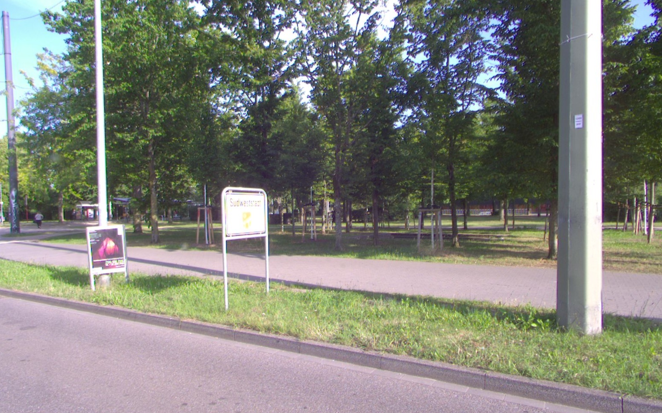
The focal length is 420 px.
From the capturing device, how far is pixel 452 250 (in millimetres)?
13339

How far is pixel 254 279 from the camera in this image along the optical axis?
8.44m

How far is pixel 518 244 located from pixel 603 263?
38.1 ft

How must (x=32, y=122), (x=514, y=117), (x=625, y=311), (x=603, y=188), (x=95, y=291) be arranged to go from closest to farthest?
(x=603, y=188) < (x=625, y=311) < (x=95, y=291) < (x=514, y=117) < (x=32, y=122)

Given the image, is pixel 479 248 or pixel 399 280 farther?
pixel 479 248

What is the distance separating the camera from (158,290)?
751 centimetres

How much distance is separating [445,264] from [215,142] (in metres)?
10.3

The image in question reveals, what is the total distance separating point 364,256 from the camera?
11.5 metres

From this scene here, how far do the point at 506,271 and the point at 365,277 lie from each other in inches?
115

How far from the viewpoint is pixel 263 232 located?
6778mm

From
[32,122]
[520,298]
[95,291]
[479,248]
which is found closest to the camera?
[520,298]

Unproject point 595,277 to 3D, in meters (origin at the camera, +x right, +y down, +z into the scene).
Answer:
(2.85, 0.75, 4.64)

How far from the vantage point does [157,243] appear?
17369mm

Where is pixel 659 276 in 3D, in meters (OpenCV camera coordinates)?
(5.95, 1.23, 7.82)

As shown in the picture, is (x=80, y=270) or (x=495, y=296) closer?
(x=495, y=296)

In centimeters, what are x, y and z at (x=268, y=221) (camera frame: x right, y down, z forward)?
(-104, 25, 689)

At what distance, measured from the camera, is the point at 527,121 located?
9731 mm

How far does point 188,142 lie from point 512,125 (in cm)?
1344

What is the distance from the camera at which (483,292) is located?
694 cm

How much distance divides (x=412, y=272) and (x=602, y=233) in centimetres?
434

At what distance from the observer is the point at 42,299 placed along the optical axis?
759cm

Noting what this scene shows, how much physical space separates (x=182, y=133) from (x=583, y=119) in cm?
1590

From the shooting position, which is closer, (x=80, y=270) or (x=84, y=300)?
(x=84, y=300)
